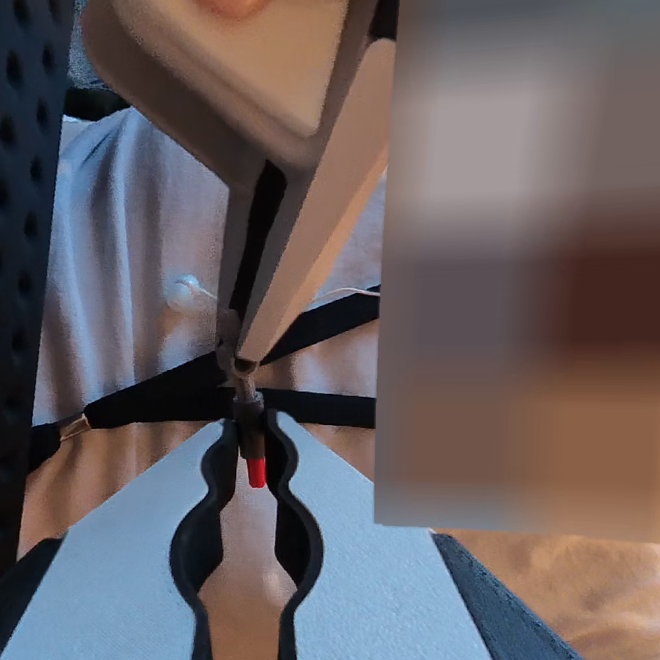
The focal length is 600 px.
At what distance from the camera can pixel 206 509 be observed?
96 millimetres

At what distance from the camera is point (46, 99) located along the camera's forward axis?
0.24 m

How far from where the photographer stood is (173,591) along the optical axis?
0.08 metres

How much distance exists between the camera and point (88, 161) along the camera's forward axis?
12.32 inches

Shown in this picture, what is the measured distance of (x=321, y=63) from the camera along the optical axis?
126 mm
